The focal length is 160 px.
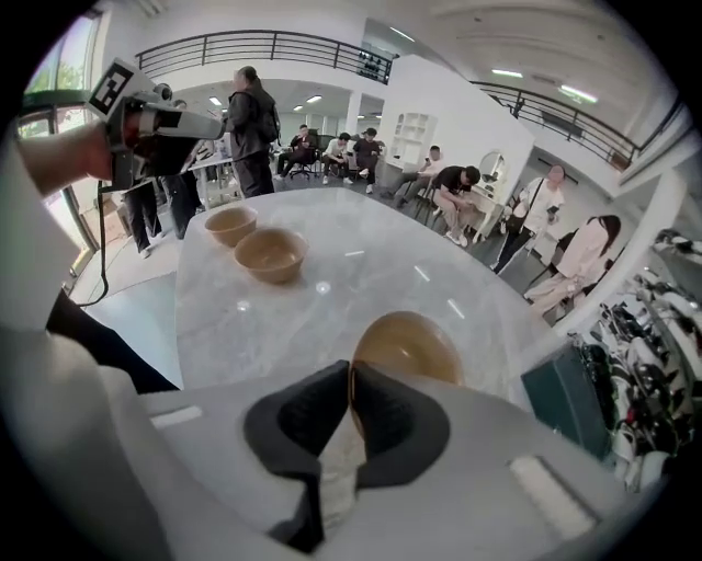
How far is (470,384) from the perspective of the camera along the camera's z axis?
0.193m

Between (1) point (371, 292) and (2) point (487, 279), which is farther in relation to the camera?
(2) point (487, 279)

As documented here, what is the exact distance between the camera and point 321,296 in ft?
0.872

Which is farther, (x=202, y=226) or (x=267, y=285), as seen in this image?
(x=202, y=226)

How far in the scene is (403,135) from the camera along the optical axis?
124.87 inches

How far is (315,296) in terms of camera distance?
26.4cm

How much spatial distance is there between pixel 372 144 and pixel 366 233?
3915 mm

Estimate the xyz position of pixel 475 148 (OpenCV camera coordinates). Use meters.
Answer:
(2.305, -2.426, 2.143)

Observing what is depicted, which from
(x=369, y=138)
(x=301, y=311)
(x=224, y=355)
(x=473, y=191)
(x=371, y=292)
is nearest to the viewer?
(x=224, y=355)

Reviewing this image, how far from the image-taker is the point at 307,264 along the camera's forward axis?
313 millimetres

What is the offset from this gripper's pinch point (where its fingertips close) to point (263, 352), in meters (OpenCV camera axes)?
(-0.105, 0.041, 0.080)

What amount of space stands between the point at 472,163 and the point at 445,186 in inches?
54.04

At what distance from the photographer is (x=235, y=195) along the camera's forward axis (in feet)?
7.703

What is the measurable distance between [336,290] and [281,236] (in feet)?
0.476

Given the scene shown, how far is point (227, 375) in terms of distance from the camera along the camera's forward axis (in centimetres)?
15.5

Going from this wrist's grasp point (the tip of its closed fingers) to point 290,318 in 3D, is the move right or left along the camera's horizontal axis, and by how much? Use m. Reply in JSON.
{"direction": "left", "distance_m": 0.082}

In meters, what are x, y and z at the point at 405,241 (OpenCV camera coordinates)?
(0.152, -0.105, 0.445)

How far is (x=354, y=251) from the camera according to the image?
0.369m

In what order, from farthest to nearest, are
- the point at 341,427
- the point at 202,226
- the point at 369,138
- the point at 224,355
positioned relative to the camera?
1. the point at 369,138
2. the point at 202,226
3. the point at 224,355
4. the point at 341,427

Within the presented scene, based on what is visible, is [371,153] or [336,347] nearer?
[336,347]

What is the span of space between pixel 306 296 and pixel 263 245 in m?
0.132

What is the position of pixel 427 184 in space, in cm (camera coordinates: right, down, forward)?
(148.9, -185.2, 281.6)

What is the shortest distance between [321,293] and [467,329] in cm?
27.8

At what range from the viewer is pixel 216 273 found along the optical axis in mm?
257

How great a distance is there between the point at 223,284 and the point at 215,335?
0.320ft

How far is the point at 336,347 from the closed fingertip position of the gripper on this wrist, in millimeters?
112

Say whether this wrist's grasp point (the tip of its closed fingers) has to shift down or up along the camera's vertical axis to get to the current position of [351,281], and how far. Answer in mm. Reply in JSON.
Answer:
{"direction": "up", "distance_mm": 49}
